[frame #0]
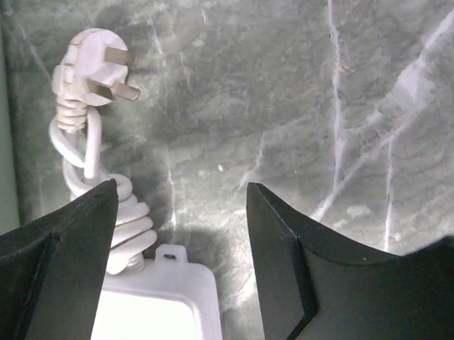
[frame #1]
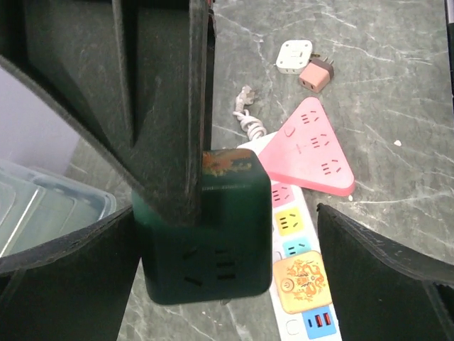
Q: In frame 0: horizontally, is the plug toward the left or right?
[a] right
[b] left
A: b
